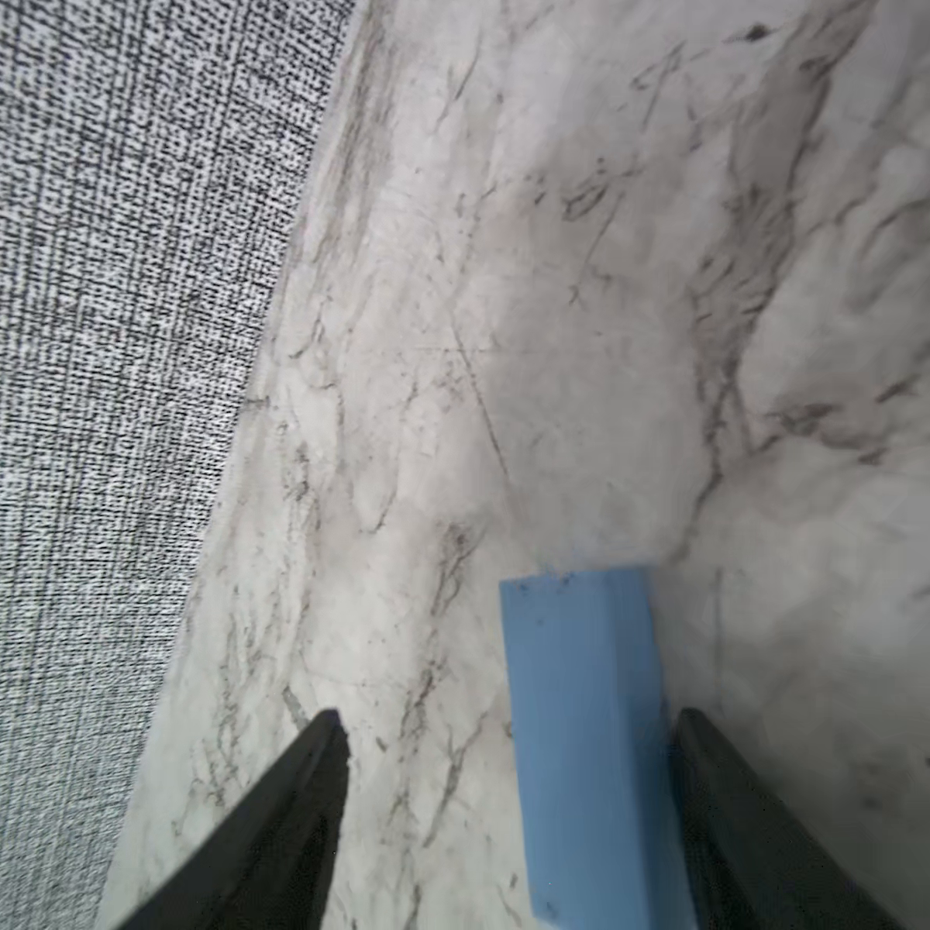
* **the light blue block vert. offset from the gripper's centerline, wrist cam:** Down: 0.6 centimetres.
* **the light blue block depth (from camera):** 8.6 centimetres.
* **the light blue block offset from gripper (L/R):** Right: 1.5 centimetres.
